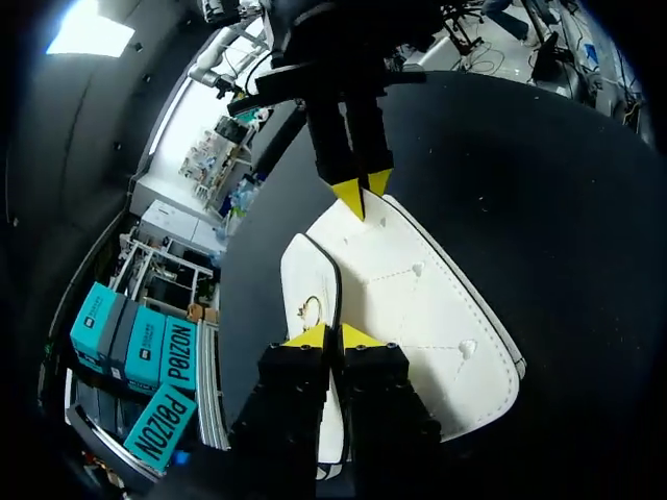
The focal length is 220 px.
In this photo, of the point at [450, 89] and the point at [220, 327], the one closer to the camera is the point at [450, 89].
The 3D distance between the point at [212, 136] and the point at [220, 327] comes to 4.4 meters.
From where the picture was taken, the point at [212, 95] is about 3.2 meters away.
